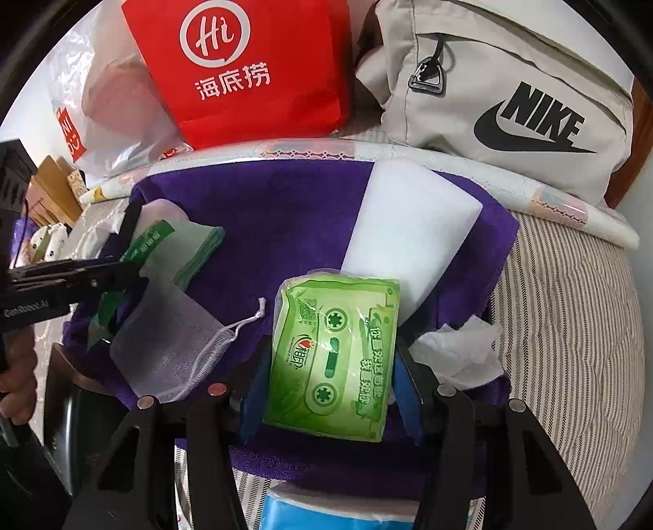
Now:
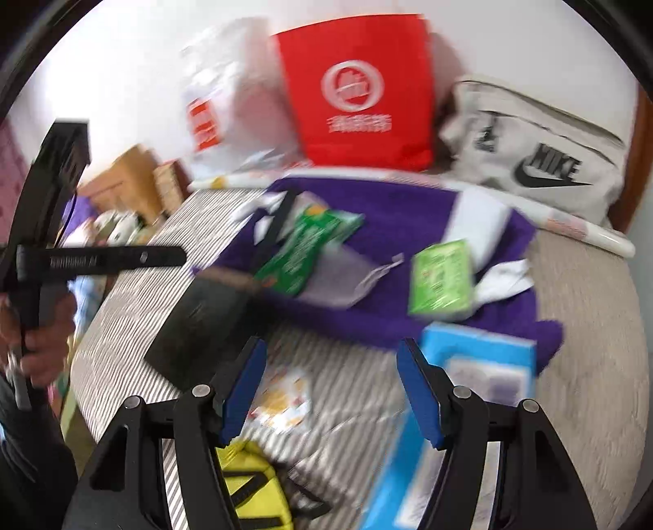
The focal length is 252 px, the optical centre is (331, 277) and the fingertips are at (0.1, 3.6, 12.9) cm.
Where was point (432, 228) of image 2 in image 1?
[336, 230]
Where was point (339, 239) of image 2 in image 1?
[183, 277]
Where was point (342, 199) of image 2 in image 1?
[204, 202]
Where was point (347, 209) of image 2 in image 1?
[206, 220]
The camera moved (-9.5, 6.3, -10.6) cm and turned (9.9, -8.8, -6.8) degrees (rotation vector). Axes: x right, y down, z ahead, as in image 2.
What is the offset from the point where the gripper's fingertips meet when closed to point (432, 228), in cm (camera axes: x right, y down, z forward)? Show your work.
Match in image 1: (336, 230)
Lens distortion: too large to triangulate
Estimated depth ~ 29.3 cm
Right of the camera ~ 12.6 cm
Down from the camera ~ -6.2 cm
Offset = (right, down, depth) - fingertips = (12.6, -6.2, 29.3) - (0.1, 3.6, 12.9) = (12.5, -9.8, 16.4) cm
Between the fingers? no
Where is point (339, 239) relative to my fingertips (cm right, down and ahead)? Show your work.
Match in image 1: (183, 277)
Lens distortion: too large to triangulate
Estimated depth ~ 29.7 cm
Right of the camera = (x - centre x) * depth / focal length = (339 - 331) * 29.7 / 252 = 0.9 cm
Down from the camera = (y - centre y) * depth / focal length = (239 - 277) * 29.7 / 252 = -4.5 cm
Offset = (right, down, depth) - fingertips = (0.9, -4.5, 29.7) - (0.1, 3.6, 12.9) = (0.8, -8.1, 16.8) cm
Between the fingers? no
